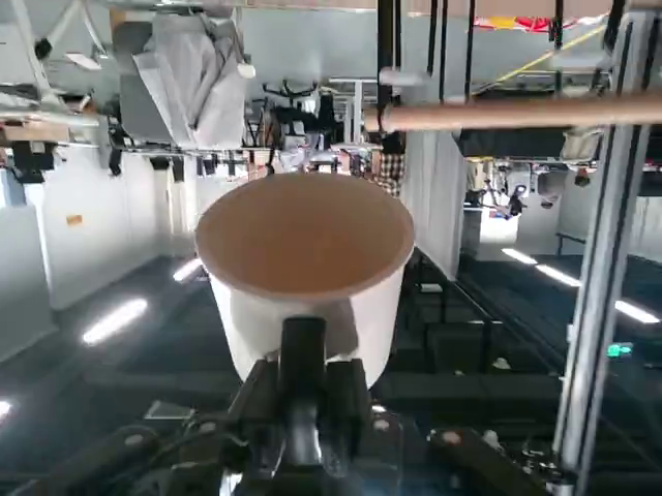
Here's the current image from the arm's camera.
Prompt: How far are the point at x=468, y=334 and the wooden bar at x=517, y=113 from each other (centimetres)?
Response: 538.2

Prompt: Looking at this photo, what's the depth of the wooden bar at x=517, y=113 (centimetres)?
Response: 20.9

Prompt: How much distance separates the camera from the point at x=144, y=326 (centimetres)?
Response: 537.6

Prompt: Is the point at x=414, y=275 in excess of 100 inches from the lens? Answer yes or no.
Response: yes

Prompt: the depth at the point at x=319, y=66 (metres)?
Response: 4.051

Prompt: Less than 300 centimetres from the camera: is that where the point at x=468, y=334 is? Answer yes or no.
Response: no

